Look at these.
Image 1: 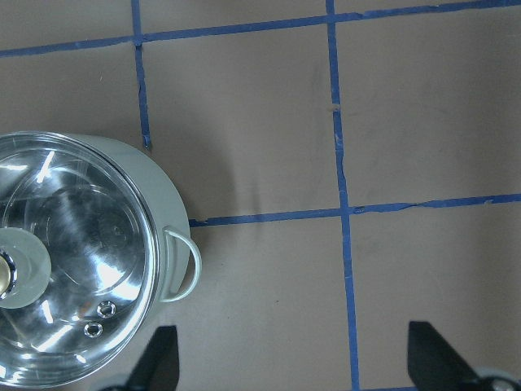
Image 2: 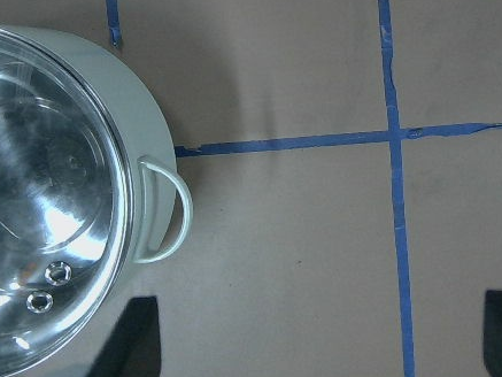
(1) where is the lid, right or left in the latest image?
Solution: left
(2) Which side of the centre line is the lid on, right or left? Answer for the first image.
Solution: left
